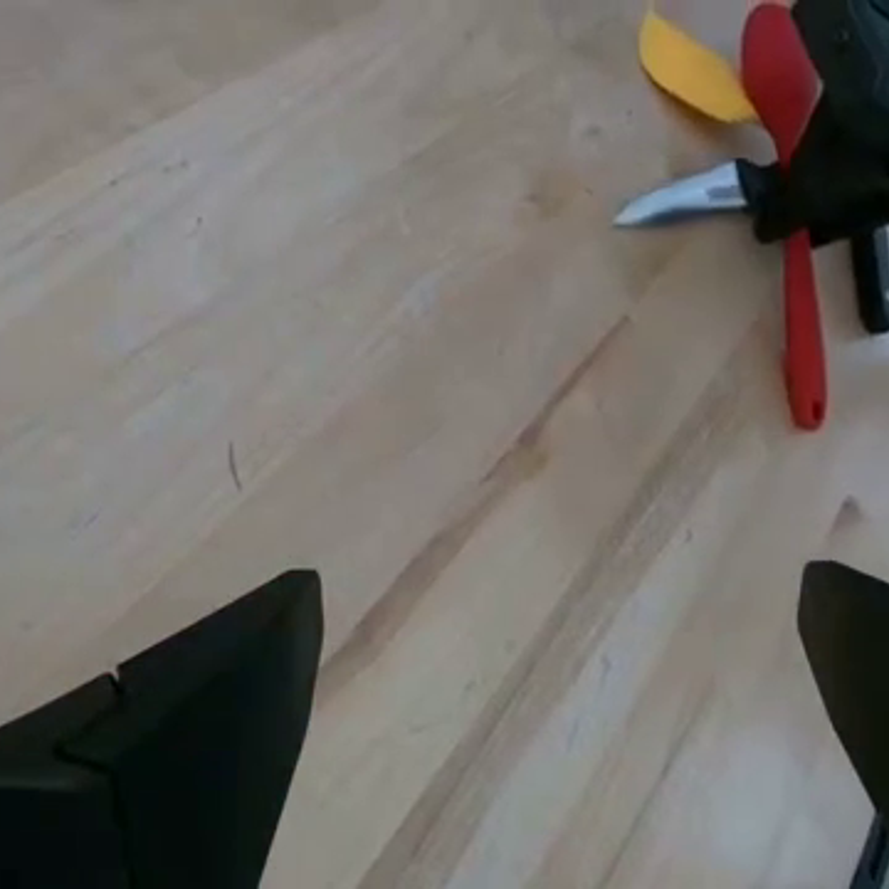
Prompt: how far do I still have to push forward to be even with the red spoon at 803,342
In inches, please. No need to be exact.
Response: 10 in.

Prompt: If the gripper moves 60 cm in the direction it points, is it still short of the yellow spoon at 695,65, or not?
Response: No.

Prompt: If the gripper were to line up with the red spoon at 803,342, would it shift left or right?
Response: Right.

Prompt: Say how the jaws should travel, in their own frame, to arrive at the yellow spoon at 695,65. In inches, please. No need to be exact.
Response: 3 in right / 4 in up / 12 in forward.

